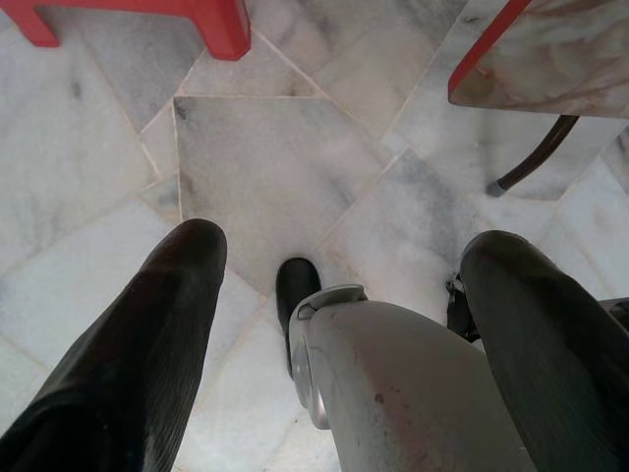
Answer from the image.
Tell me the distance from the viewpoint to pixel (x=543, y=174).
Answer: 67.6 cm
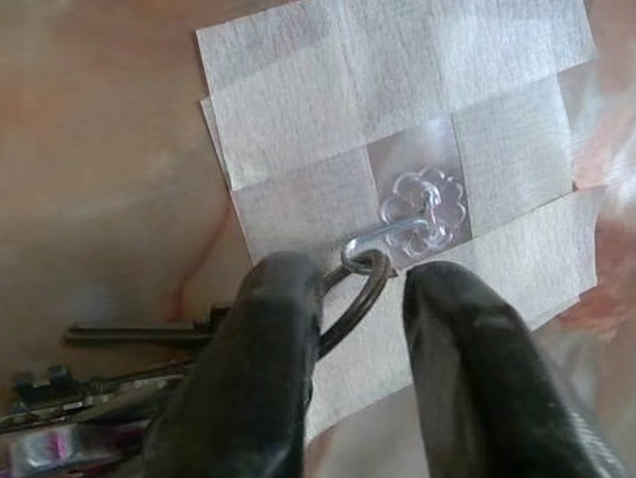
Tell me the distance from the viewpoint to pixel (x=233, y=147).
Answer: 11.1 cm
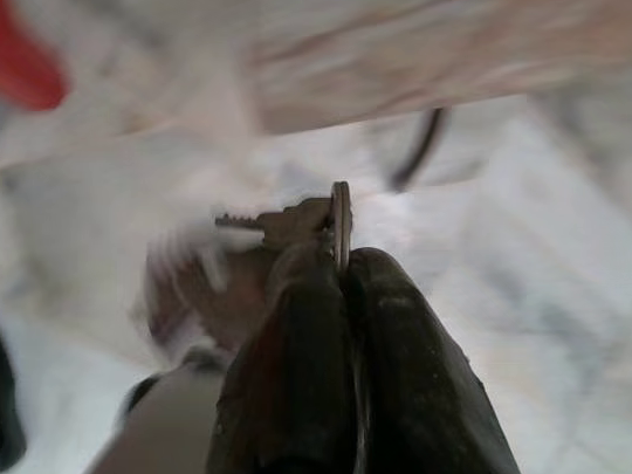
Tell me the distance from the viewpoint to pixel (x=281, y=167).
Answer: 64.6 cm
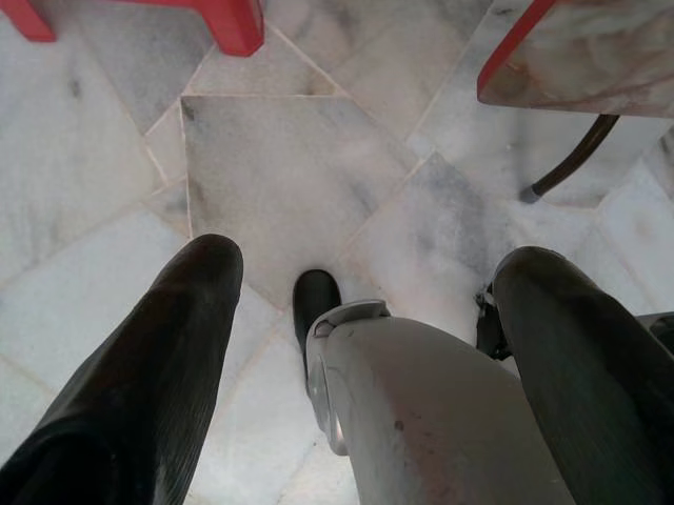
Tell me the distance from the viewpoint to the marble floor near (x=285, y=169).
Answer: 62.9 cm
